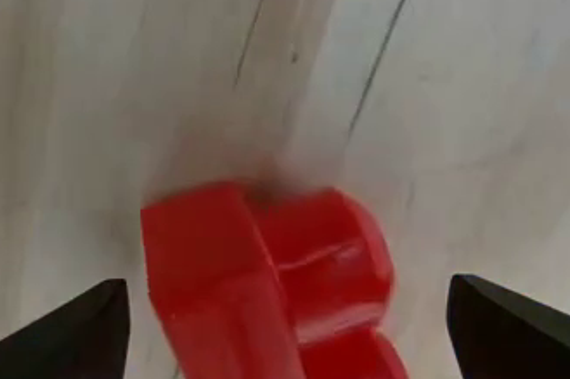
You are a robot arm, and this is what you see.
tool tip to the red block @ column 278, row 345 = 0.9 in
